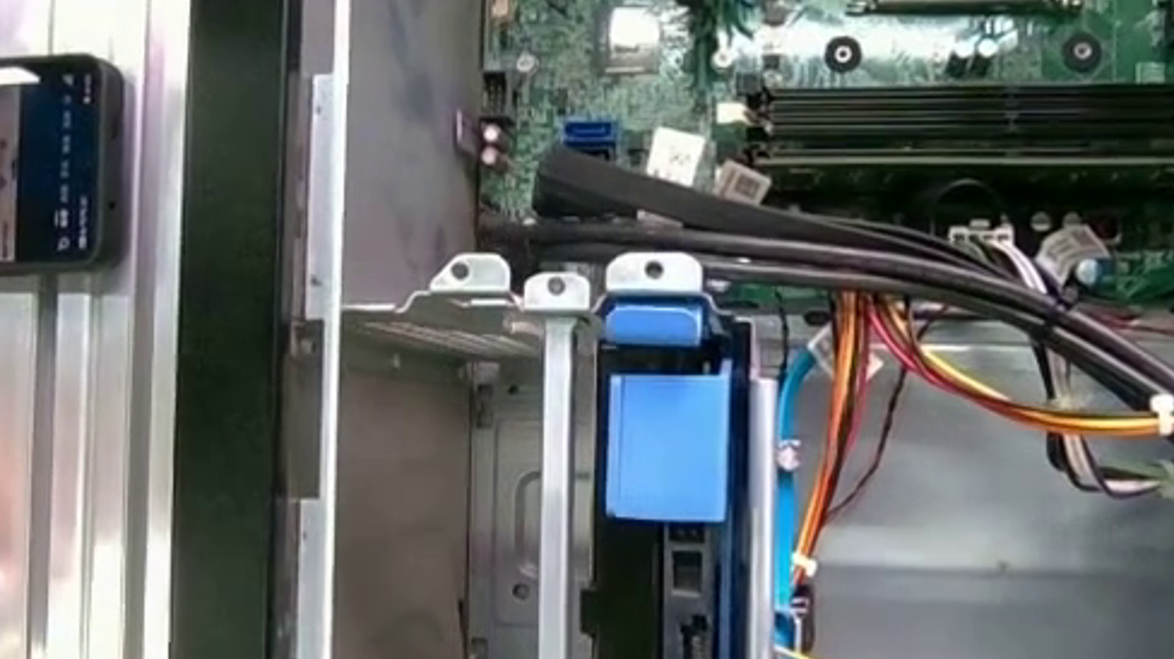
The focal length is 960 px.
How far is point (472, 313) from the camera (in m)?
0.194
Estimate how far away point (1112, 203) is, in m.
0.295
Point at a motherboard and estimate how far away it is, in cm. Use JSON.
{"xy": [934, 20], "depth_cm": 30.3}
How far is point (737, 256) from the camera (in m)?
0.239
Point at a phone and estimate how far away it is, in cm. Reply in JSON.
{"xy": [6, 162], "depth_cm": 34.6}
